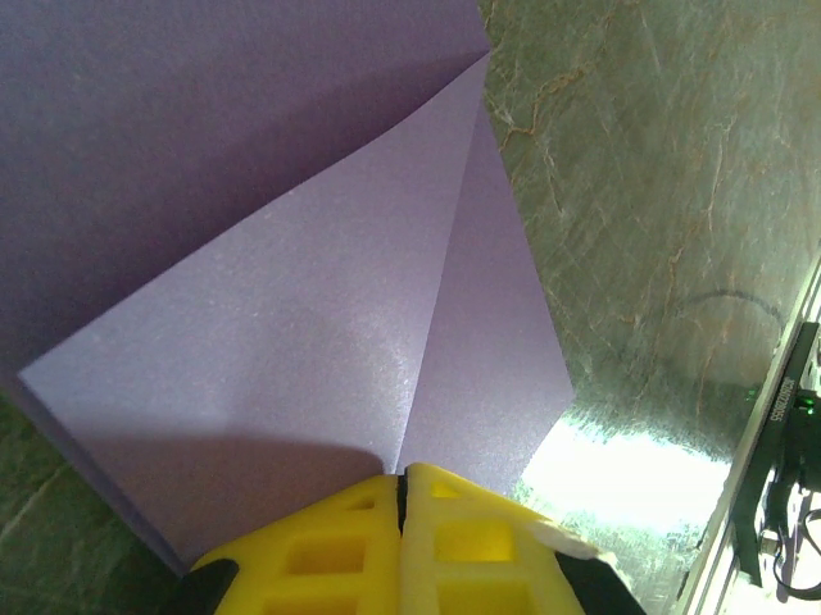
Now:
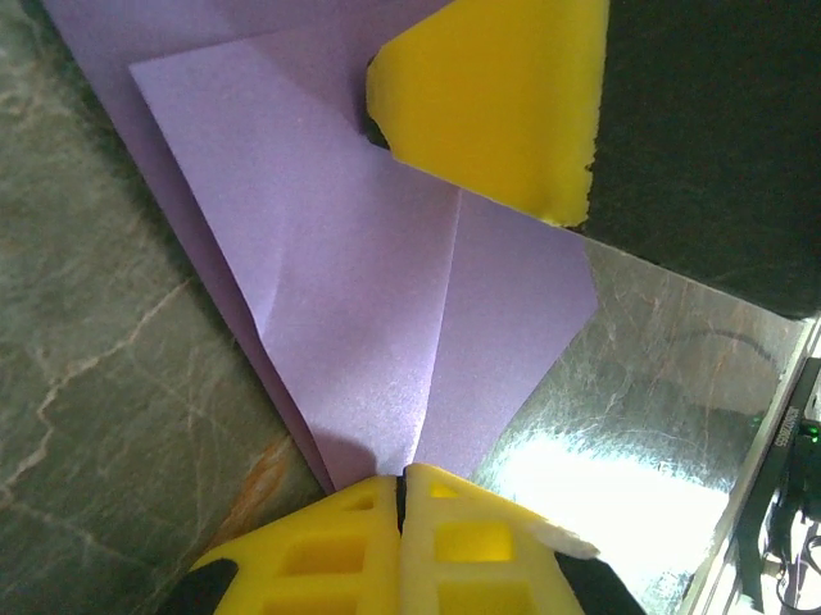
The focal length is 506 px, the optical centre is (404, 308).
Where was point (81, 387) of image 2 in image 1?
out of view
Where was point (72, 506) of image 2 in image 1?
out of view
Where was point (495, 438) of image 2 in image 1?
hidden
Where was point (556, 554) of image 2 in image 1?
on the gripper
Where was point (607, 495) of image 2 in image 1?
[603, 494]
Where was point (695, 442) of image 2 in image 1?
[696, 418]
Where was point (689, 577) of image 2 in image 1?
[692, 548]
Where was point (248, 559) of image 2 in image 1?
on the gripper
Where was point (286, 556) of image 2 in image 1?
on the gripper
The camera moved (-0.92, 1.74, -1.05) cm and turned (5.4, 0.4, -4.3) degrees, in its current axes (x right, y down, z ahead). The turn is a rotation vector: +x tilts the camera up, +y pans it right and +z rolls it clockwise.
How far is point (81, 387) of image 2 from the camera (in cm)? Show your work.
Same point in image 1: out of view, so can't triangulate
Estimated depth: about 6.0 cm
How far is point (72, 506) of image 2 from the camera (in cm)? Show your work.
Same point in image 1: out of view, so can't triangulate
Estimated depth: about 6.0 cm
